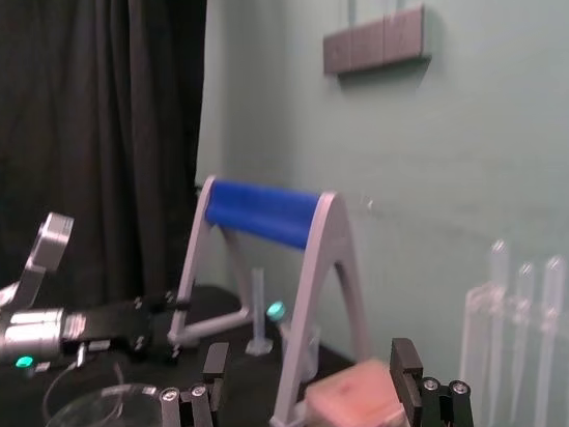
What's the 3D distance point (x=415, y=171) to point (x=178, y=177)? Answer: Close to 58.3 cm.
Depth to point (x=337, y=85), please. Answer: Roughly 95.7 cm.
Which of point (x=360, y=144) and point (x=266, y=247) is at the front, depth-wise? Answer: Looks like point (x=360, y=144).
Let me check the distance from point (x=360, y=144) to point (x=266, y=247). Answer: My estimate is 50.5 cm.
How much is the distance from point (x=337, y=85) to point (x=337, y=54)? Answer: Best guess: 8.2 cm.
What's the distance to point (x=50, y=138) from the camera position? Answer: It's about 116.2 cm away.
From where this photo was taken, how far away is point (x=178, y=177)? Answer: Point (x=178, y=177) sits about 105.1 cm away.
Check whether the distance from the camera to point (x=415, y=171) exceeds 200 cm. Answer: no
